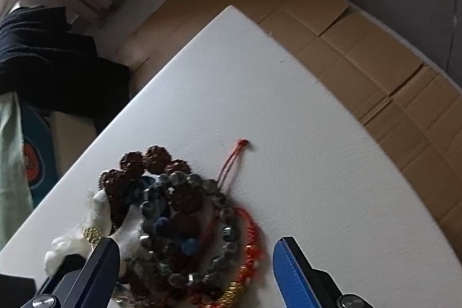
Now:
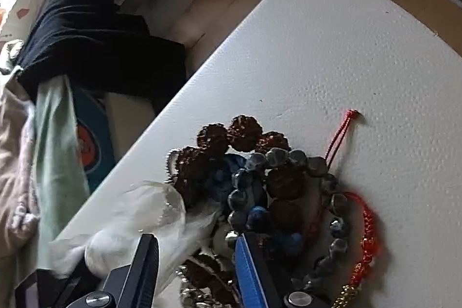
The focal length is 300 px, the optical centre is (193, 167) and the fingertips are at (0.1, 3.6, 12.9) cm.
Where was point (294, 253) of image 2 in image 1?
[190, 254]
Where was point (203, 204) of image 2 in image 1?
[125, 216]
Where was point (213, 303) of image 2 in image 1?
[134, 294]
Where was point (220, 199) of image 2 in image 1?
[136, 211]
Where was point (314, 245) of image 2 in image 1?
[209, 247]
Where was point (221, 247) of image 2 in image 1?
[137, 248]
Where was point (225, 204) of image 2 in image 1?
[140, 215]
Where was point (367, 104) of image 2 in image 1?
[255, 138]
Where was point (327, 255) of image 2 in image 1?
[220, 255]
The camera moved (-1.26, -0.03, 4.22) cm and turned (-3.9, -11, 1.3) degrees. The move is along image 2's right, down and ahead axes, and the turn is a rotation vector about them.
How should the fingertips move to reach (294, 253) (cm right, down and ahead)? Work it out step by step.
Match in image 1: (190, 254)
Lens distortion: too large to triangulate
Estimated depth: about 12.4 cm
Right of the camera: about 4.5 cm
Down from the camera: about 3.8 cm
Offset = (right, down, depth) - fingertips = (4.5, 3.8, 12.4) - (0.1, 3.6, 12.9) = (4.4, 0.2, -0.5) cm
Between the fingers? maybe
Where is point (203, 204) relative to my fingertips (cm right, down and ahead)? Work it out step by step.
Match in image 1: (125, 216)
Lens distortion: too large to triangulate
Estimated depth: about 14.9 cm
Right of the camera = (x - centre x) * depth / focal length = (203 - 193) * 14.9 / 300 = 0.5 cm
Down from the camera = (y - centre y) * depth / focal length = (204 - 167) * 14.9 / 300 = 1.8 cm
Offset = (right, down, depth) - fingertips = (0.5, 1.8, 14.9) - (0.1, 3.6, 12.9) = (0.4, -1.8, 2.0) cm
Between the fingers? no
